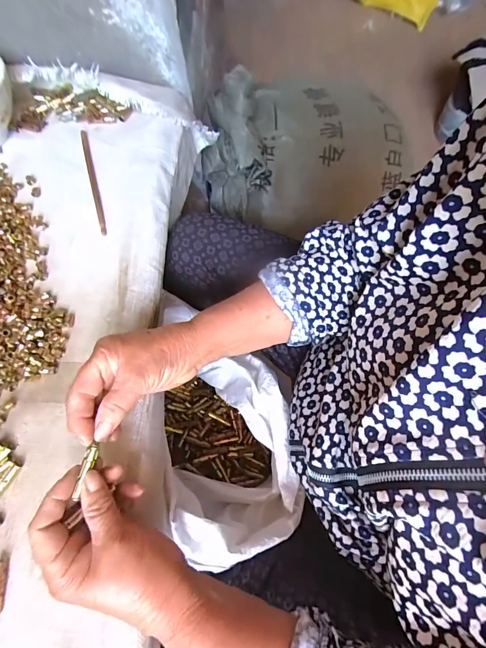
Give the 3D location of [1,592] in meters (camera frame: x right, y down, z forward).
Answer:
(-0.204, 0.227, 0.279)

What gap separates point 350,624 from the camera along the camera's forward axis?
314mm

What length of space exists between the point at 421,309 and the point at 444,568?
0.162 meters

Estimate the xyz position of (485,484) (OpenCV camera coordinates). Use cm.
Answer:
(13.2, 8.8, 18.1)

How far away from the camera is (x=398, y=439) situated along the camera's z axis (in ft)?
0.720

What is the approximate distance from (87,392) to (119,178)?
0.299 m

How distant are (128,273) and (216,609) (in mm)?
319

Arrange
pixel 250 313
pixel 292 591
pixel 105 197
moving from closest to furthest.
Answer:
pixel 250 313 < pixel 292 591 < pixel 105 197

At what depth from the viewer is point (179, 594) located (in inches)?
9.01

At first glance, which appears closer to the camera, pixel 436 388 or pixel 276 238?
pixel 436 388

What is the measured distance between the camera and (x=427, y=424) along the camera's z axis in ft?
0.691

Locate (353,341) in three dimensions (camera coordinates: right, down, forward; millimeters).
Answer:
(96, 15, 287)

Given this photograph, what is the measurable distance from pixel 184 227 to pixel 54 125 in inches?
10.16

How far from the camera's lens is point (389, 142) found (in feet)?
2.453

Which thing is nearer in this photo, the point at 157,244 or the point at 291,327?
the point at 291,327

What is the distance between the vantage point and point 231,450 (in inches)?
20.75

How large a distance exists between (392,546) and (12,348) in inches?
15.45

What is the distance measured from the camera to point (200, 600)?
0.770ft

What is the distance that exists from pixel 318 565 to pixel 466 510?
24.7cm

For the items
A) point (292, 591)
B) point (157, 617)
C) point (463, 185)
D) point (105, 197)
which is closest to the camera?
point (463, 185)

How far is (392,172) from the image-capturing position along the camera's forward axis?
28.89 inches

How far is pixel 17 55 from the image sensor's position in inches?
18.50

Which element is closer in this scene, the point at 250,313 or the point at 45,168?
the point at 250,313
